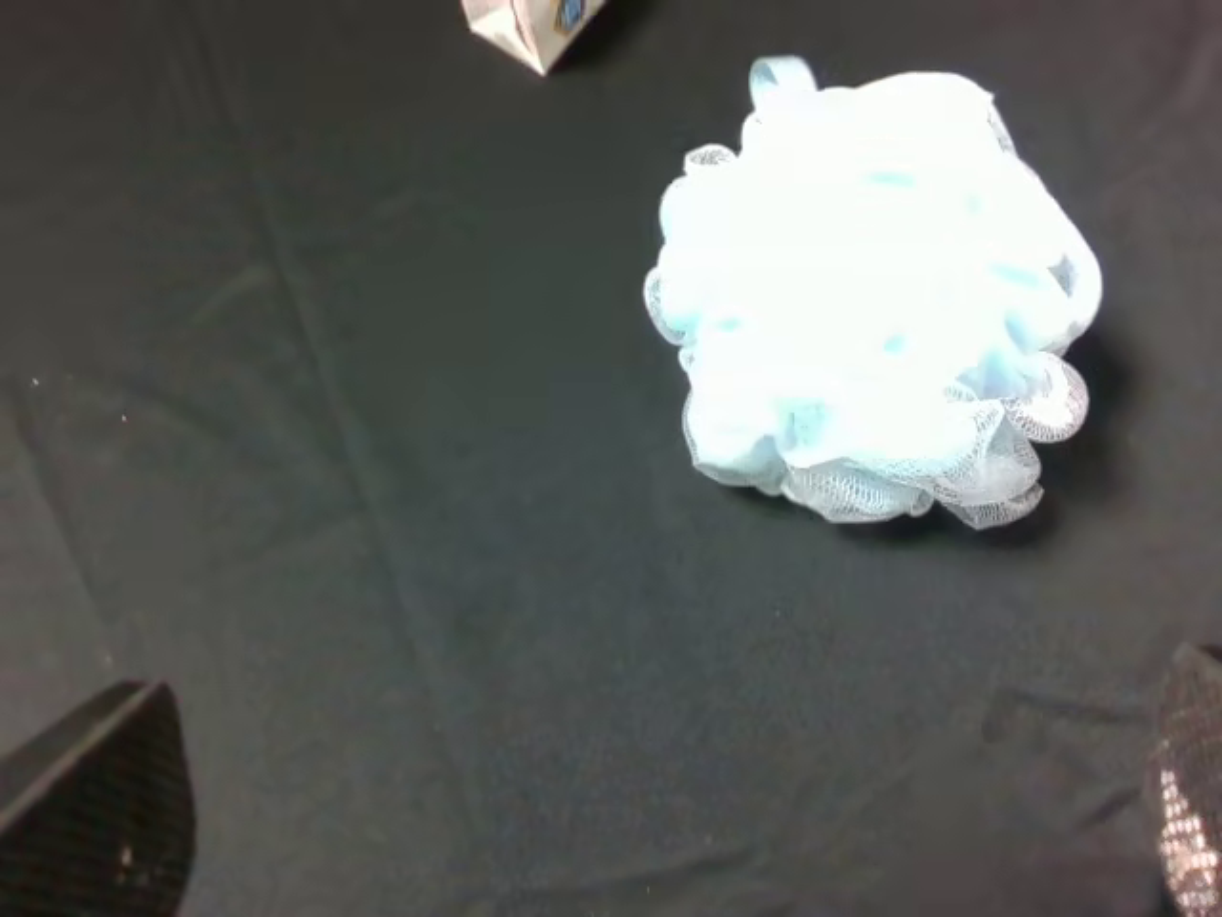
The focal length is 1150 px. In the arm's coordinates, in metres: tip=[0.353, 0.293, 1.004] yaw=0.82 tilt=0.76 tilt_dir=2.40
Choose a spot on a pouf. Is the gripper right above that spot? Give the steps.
Pouf: at (875, 298)
Where the gripper would land: (637, 849)
Offset right in the image ≈ 0.069 m
Offset up in the image ≈ 0.143 m
Image right, in the arm's axes = (cos(yaw), sin(yaw)) = (cos(0.82), sin(0.82)) = (0.682, 0.731)
Image up, in the arm's axes = (-sin(yaw), cos(yaw)) = (-0.731, 0.682)
Move = offset right × image right + offset up × image up = 0.069 × (0.682, 0.731) + 0.143 × (-0.731, 0.682) = (-0.057, 0.148) m
Target = tip + move = (0.353, 0.293) + (-0.057, 0.148) = (0.296, 0.441) m
Distance to move = √((-0.057)² + 0.148²) = 0.159 m
Lined up (within 0.02 m)? 0.159 ≥ 0.02, so no
